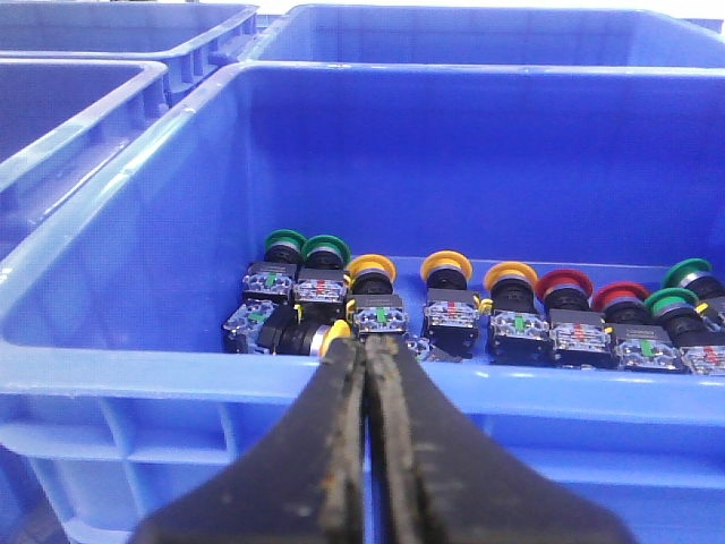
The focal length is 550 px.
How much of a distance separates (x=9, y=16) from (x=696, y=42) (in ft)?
2.559

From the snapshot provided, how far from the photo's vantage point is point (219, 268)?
348mm

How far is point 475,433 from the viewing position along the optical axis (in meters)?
0.080

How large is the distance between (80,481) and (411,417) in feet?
0.431

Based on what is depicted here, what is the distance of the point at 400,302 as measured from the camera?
0.374 m

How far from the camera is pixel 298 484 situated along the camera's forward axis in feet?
0.211

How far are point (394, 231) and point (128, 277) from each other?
0.260 metres

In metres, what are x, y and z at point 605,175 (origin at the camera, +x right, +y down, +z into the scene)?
(0.185, -0.055, 0.427)

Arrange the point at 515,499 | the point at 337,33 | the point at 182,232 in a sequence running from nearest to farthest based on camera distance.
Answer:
the point at 515,499 → the point at 182,232 → the point at 337,33

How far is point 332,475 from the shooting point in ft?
0.219

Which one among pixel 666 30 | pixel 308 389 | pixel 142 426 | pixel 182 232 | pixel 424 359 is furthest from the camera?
pixel 666 30

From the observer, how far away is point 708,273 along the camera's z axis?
15.80 inches

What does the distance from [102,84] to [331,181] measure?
0.181 metres

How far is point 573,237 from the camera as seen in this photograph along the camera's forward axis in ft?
1.490

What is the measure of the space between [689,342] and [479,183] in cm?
17.9

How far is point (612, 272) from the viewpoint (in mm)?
458

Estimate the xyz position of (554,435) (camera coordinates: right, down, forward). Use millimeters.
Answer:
(49, 49, 144)

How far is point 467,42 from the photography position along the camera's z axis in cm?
68.3

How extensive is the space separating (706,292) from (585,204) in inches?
4.10

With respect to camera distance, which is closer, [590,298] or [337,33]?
[590,298]

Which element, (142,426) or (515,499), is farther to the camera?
(142,426)

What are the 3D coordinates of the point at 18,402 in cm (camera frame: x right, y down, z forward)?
(-9.3, 4.2, 15.0)

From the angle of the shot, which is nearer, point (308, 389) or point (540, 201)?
point (308, 389)
